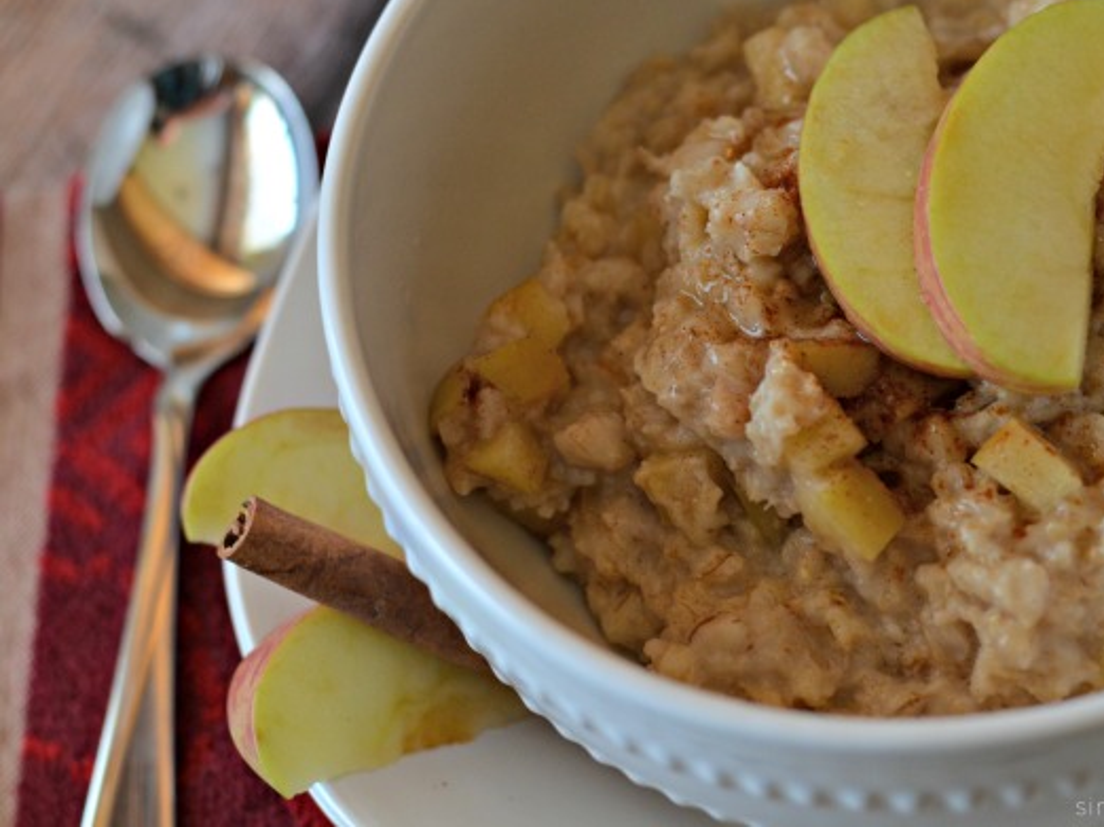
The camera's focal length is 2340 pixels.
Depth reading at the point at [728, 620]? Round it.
Looks like 36 cm.

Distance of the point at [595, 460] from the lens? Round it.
Estimated at 38 cm.

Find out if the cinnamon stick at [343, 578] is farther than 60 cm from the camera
No.

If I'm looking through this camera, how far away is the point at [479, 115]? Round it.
It's 42 cm away.

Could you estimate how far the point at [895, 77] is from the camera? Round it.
Approximately 40 cm.

